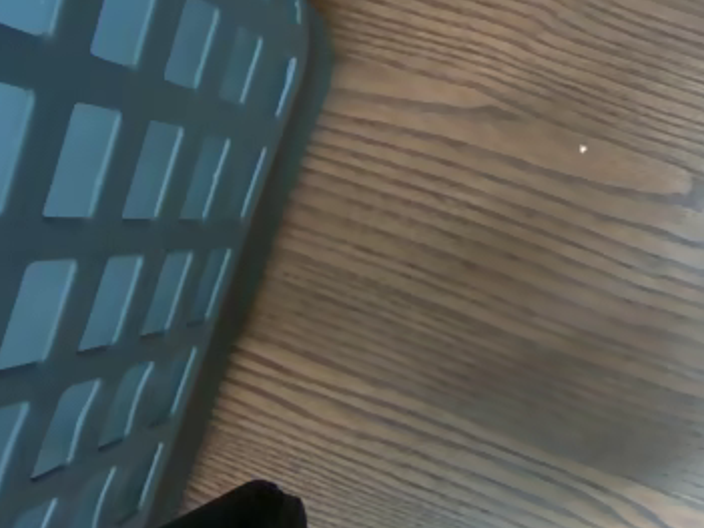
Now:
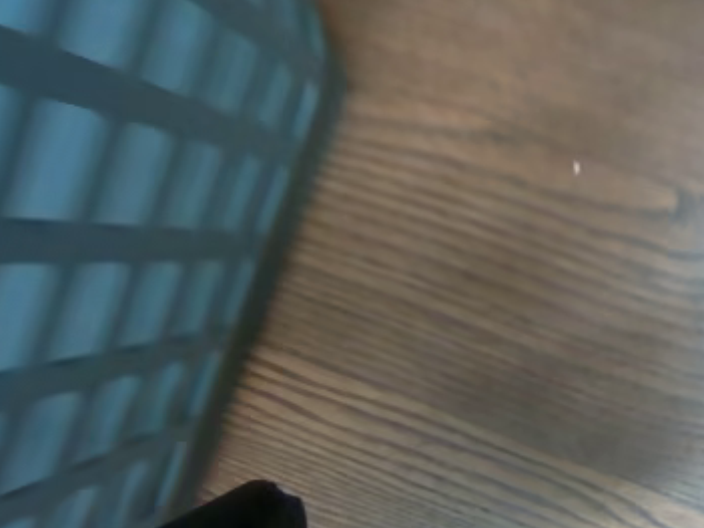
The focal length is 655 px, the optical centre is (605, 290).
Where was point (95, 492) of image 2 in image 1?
[60, 504]
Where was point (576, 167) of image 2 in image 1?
[582, 148]
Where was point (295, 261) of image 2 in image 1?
[283, 248]
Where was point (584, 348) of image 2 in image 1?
[590, 342]
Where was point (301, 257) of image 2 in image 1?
[289, 244]
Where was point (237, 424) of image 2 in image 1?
[224, 420]
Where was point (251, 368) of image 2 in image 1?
[237, 361]
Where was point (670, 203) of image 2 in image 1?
[683, 187]
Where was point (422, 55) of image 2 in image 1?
[415, 25]
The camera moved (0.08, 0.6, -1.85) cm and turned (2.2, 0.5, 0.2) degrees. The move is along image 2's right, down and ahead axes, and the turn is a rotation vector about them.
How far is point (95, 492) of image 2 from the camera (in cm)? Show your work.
Match in image 1: (60, 504)
Lens distortion: too large to triangulate
Depth by eye ≈ 19.6 cm
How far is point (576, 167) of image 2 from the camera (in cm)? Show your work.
Match in image 1: (582, 148)
Lens distortion: small
Corrected for the turn = (582, 148) rotated by (-2.2, -0.5, -0.2) degrees = (576, 174)
Shift in y = 174 − 167 = 7 px, too small to triangulate
Depth by eye ≈ 27.5 cm
